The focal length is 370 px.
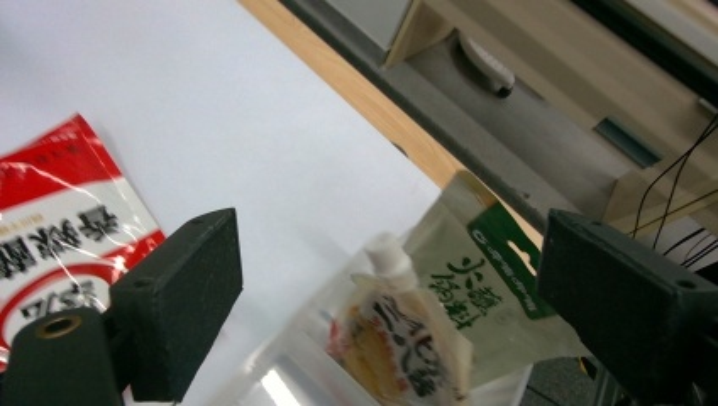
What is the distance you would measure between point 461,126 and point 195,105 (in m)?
1.341

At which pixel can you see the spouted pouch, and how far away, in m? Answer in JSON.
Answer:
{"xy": [407, 330], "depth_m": 0.204}

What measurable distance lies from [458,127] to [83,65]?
138.2cm

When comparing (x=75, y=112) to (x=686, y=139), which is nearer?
(x=75, y=112)

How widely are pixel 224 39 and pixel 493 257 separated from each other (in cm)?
41.6

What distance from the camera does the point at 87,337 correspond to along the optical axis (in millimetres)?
54

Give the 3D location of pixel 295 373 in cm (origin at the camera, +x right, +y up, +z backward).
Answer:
(-4.9, -13.2, -28.4)

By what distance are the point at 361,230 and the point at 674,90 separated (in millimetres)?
1173

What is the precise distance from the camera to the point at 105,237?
11.28 inches

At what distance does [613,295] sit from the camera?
0.071m

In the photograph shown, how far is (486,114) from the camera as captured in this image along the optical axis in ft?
5.479

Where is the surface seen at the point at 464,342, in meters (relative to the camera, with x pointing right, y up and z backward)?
(0.052, -0.068, -0.179)

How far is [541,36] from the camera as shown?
1.194m

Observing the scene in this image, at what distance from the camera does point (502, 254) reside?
0.769 ft

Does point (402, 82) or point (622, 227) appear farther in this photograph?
point (402, 82)

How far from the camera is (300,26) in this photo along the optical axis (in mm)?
564

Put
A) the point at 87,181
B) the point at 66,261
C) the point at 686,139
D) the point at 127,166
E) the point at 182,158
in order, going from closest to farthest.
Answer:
the point at 66,261, the point at 87,181, the point at 127,166, the point at 182,158, the point at 686,139

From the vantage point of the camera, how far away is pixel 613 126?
3.903 ft
